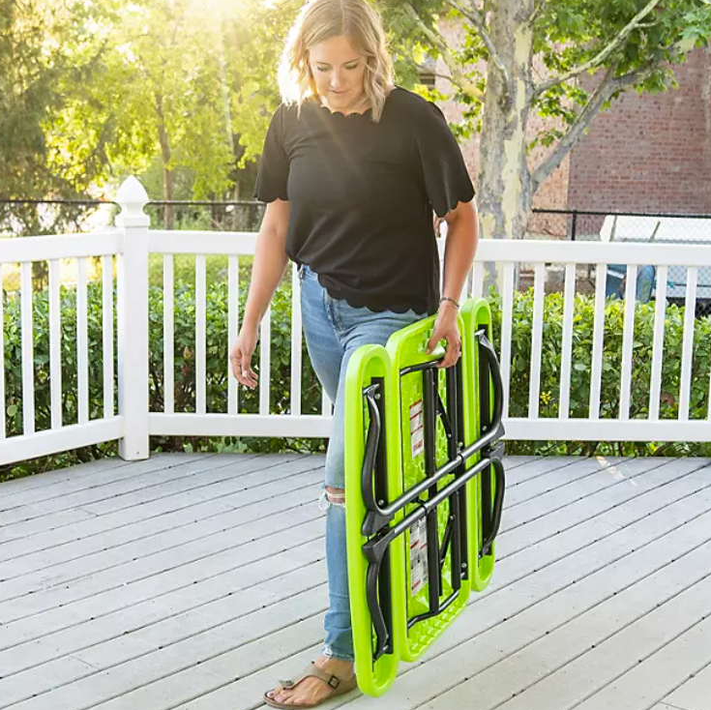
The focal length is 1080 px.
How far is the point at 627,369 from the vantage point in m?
4.95

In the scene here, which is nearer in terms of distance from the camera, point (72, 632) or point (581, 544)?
point (72, 632)

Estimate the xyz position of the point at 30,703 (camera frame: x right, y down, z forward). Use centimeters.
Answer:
(-81, 87, 270)

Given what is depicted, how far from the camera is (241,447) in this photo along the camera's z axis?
505 cm

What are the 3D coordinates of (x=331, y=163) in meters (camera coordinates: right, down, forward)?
(-0.06, -0.46, 2.60)

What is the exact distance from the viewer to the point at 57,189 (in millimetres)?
15673

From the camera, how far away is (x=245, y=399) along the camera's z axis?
201 inches

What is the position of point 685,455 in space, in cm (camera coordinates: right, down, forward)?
(164, 50, 540)

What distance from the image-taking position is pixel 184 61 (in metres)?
13.5

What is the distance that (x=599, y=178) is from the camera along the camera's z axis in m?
15.2

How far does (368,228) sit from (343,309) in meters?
0.21

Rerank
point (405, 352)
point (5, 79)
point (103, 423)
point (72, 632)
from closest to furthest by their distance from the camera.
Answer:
point (405, 352)
point (72, 632)
point (103, 423)
point (5, 79)

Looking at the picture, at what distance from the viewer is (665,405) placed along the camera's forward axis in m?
5.62

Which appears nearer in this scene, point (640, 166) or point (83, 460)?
point (83, 460)

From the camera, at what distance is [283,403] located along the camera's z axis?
5.22m

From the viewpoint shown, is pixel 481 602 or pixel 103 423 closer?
pixel 481 602

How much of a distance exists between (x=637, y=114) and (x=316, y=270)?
1362cm

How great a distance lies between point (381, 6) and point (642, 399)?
16.0 feet

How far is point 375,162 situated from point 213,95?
28.9 feet

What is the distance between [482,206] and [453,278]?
710 cm

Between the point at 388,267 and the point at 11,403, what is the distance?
268 cm

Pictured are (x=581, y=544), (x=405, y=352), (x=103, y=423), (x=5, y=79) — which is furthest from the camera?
(x=5, y=79)

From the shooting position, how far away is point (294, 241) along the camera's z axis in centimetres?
273
